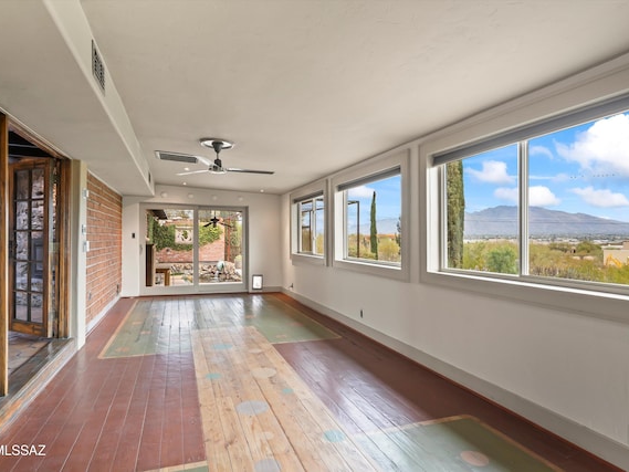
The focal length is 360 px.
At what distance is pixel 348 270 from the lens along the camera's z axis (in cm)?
520

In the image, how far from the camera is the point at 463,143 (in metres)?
3.19

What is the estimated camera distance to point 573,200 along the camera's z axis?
8.39 feet

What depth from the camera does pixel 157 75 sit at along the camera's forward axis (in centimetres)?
237

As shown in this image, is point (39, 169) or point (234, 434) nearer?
point (234, 434)

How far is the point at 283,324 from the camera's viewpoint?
5.21 meters

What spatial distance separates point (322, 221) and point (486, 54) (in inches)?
176

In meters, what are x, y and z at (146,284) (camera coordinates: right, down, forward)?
(-3.53, 1.02, 7.45)

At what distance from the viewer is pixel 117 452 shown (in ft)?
6.83

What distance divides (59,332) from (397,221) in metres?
3.95

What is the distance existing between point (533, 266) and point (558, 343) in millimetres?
600

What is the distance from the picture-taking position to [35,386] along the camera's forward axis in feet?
9.05

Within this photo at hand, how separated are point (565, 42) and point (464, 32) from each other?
1.85ft

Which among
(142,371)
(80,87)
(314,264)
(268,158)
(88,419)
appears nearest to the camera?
(80,87)

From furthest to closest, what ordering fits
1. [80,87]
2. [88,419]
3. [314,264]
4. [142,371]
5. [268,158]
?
1. [314,264]
2. [268,158]
3. [142,371]
4. [88,419]
5. [80,87]

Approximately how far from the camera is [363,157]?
15.1 feet

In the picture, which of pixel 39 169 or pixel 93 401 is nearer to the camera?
pixel 93 401

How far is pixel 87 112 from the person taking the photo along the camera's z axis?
7.80 feet

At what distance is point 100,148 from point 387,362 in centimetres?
353

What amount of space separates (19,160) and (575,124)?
5.12m

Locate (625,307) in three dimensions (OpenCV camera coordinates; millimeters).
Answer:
(1729, 401, 2068)

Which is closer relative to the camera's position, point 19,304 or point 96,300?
point 19,304

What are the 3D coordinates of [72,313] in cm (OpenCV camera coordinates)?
(-265, 85, 386)
